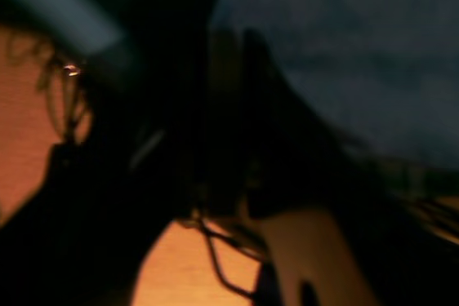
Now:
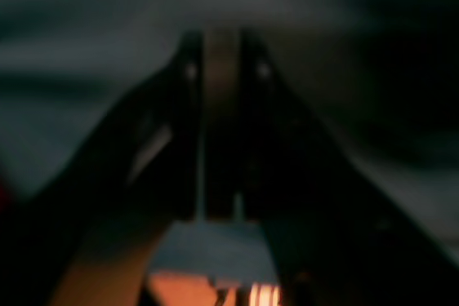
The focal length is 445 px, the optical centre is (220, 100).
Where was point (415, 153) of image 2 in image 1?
[350, 13]
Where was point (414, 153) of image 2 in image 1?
[350, 12]
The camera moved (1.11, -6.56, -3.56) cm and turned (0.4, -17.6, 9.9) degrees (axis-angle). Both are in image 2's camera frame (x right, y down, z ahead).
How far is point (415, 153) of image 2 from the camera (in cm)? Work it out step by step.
Same point in image 1: (350, 13)
Lens distortion: small
With the camera's turn undone = (350, 13) rotated by (-0.4, 17.6, -9.9) degrees = (497, -34)
Disparity in y = -34 - 153 = -187 px
Pixels from centre = -34 - 100 = -134 px
Depth = (focal length × move down - pixels from centre × move ahead) / disparity = (445 × (-6.56) - (-134) × (-3.56)) / (-187) = (-2919.2 - 477.04) / (-187) = -3396.24 / (-187) = 18.2 cm
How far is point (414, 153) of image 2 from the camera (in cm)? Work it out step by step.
Same point in image 1: (350, 12)
Lens distortion: small
With the camera's turn undone = (350, 12) rotated by (-0.4, 17.6, -9.9) degrees = (497, -35)
Disparity in y = -35 - 153 = -188 px
Pixels from centre = -35 - 100 = -135 px
Depth = (focal length × move down - pixels from centre × move ahead) / disparity = (445 × (-6.56) - (-135) × (-3.56)) / (-188) = (-2919.2 - 480.6) / (-188) = -3399.8 / (-188) = 18.1 cm
